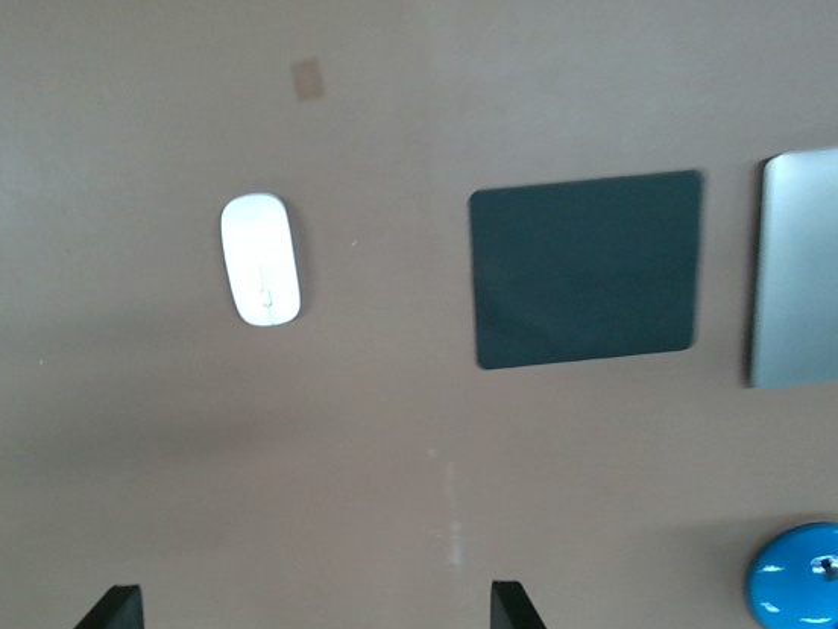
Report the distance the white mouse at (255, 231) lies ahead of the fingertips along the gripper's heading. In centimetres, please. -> Approx. 35.2 centimetres.
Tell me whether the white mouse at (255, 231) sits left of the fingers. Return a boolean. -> True
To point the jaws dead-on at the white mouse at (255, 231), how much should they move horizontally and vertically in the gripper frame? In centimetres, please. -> Left: 7.7 centimetres, up: 15.1 centimetres.
